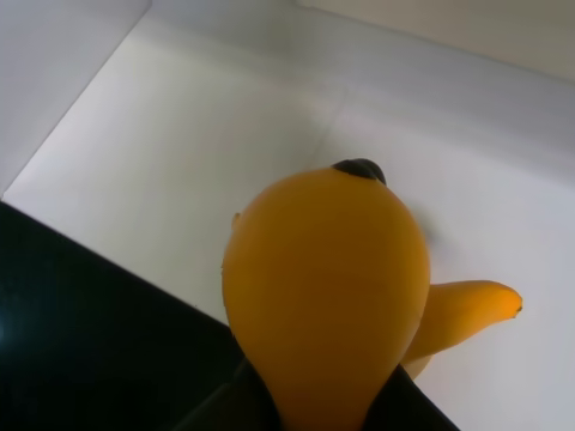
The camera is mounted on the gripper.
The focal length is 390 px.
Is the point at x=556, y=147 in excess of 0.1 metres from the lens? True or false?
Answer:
true
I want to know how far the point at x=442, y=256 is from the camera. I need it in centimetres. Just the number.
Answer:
18.1
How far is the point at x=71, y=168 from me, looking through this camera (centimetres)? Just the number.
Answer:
23.4
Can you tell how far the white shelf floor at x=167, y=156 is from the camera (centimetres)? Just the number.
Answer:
22.7
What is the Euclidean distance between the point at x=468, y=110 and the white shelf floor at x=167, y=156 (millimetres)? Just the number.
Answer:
170
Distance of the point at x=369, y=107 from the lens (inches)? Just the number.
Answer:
8.5
